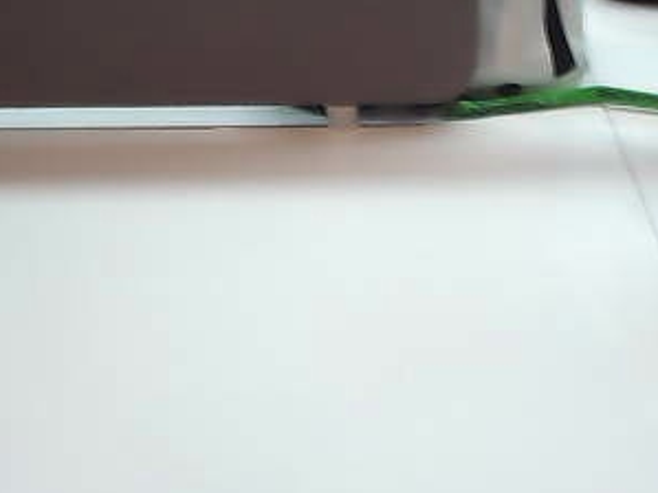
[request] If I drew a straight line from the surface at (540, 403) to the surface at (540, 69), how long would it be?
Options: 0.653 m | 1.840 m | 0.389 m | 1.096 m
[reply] 0.389 m
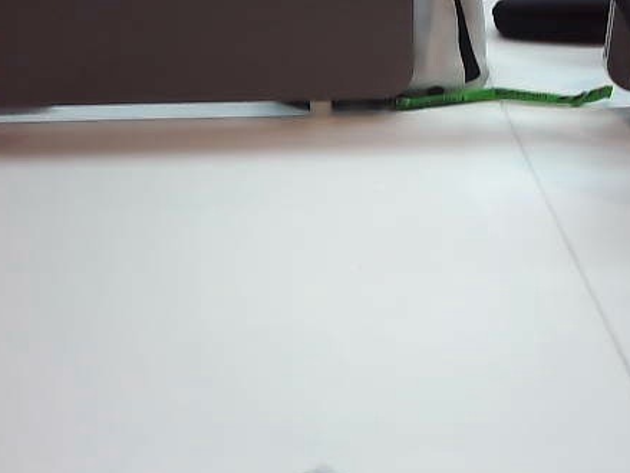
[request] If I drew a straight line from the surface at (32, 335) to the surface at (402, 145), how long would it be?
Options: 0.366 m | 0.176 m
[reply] 0.366 m
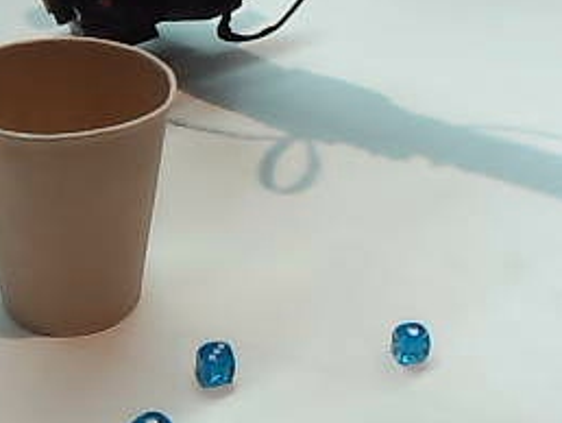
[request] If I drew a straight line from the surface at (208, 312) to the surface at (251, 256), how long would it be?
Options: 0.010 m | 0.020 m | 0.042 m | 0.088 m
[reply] 0.042 m
